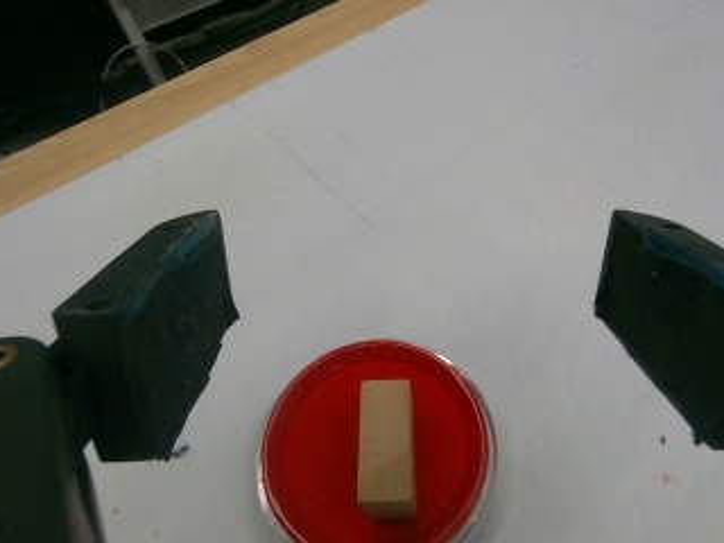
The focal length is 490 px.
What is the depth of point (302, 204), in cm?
25.9
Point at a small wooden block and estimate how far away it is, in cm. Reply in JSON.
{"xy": [388, 455], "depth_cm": 13.8}
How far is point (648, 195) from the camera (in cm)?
23.3
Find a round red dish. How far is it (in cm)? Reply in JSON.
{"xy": [311, 446], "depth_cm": 16.7}
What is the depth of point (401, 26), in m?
0.359
